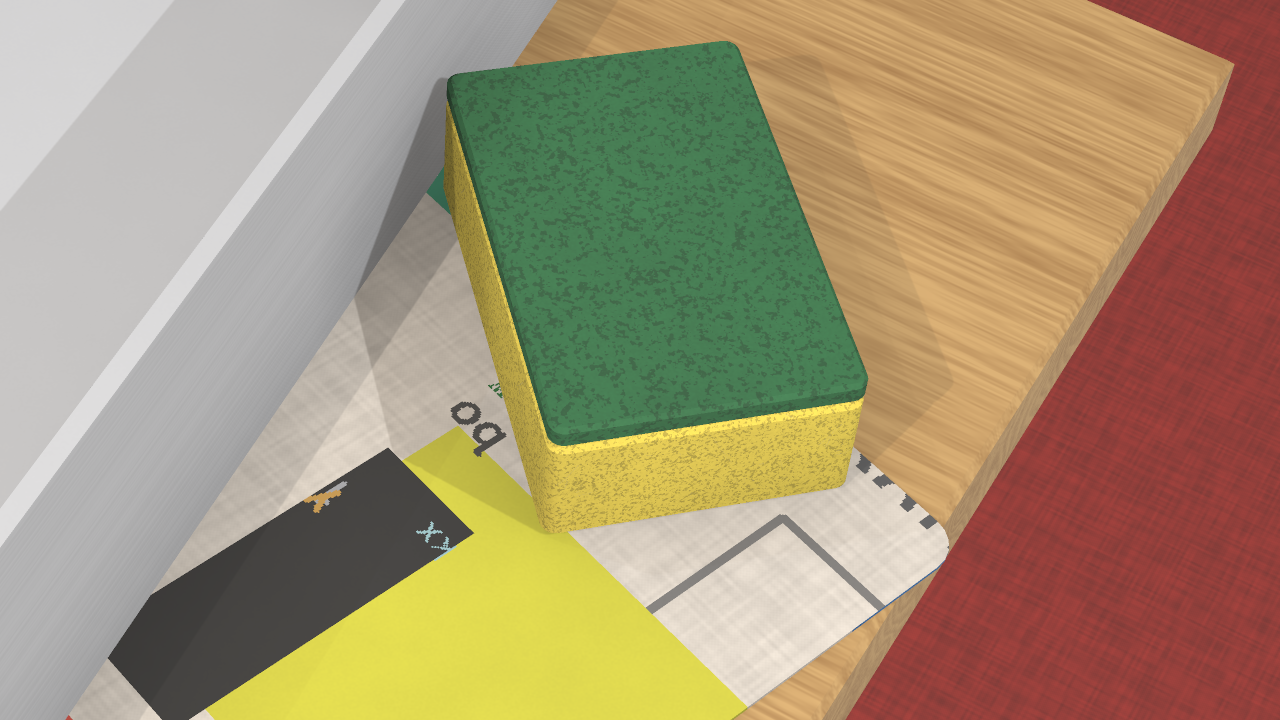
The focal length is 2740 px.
1. Jaw opening for the sponge at [648, 286]?
A: 7.9 cm B: 39.3 cm C: 13.5 cm D: 23.0 cm
A
